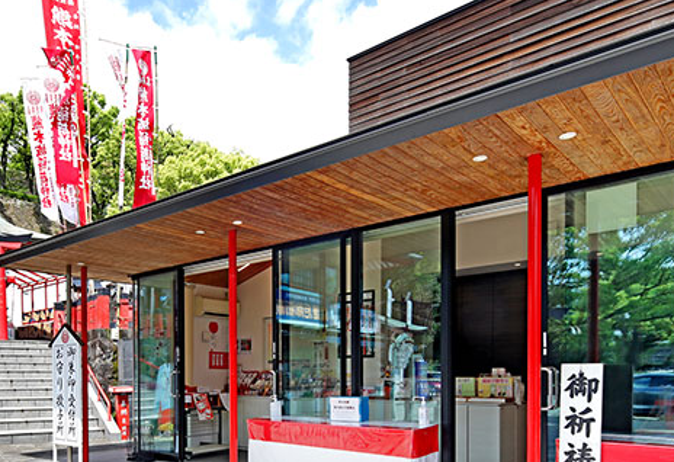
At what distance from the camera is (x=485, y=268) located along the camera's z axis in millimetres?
7619

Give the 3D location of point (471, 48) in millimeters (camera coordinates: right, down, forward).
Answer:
(1538, -2145, 7681)

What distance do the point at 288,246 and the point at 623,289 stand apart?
11.1 ft

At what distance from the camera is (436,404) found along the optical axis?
558 centimetres

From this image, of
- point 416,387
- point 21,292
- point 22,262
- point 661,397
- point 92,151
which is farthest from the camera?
point 92,151

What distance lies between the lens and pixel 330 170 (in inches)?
175

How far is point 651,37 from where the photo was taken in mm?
3049

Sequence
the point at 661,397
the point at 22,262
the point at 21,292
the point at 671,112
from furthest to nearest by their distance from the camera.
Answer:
the point at 21,292
the point at 22,262
the point at 661,397
the point at 671,112

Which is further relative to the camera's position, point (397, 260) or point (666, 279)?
point (397, 260)

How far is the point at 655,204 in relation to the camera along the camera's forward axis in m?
4.83

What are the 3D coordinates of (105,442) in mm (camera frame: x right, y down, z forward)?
(-3956, 3614, 9386)

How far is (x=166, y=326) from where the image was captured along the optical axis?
8028 mm

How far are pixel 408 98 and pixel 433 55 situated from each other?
1.88 feet

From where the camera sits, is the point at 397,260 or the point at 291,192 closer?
the point at 291,192

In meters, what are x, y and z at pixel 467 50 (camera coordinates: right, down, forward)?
(1.50, -2.14, 7.71)

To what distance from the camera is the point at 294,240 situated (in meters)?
6.77

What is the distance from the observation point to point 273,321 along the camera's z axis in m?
6.77

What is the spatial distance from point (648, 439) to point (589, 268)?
1345 millimetres

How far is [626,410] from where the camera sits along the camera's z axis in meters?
4.69

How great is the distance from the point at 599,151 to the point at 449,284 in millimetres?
1724

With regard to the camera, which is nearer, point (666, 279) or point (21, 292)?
point (666, 279)

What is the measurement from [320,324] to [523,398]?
2507 millimetres

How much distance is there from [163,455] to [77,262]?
2.90m
